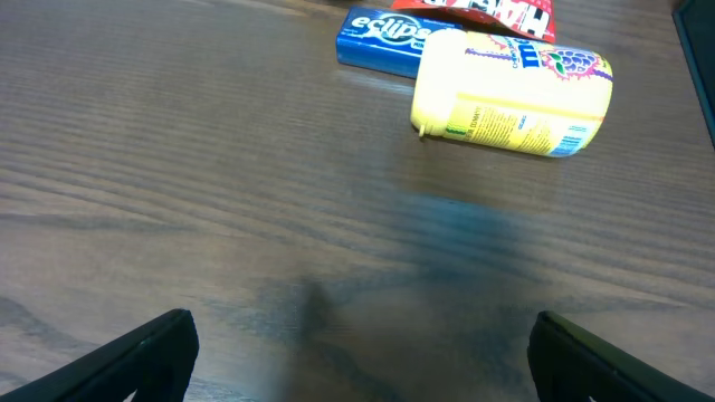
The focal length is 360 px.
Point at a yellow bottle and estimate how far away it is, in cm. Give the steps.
Location: (512, 94)
Edge pixels: (416, 78), (606, 109)
Apparent span = sqrt((606 - 416)^2 + (109 - 78)^2) = 193 px
Real span ≈ 9.2 cm
Distance = focal length * real span / apparent span = 360 * 9.2 / 193 = 17.2 cm
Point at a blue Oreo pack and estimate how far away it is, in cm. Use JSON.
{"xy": [381, 37], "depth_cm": 23.0}
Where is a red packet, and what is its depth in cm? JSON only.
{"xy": [525, 16], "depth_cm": 24.6}
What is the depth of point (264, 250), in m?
0.188
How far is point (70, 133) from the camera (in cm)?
22.1
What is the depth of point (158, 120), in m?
0.226
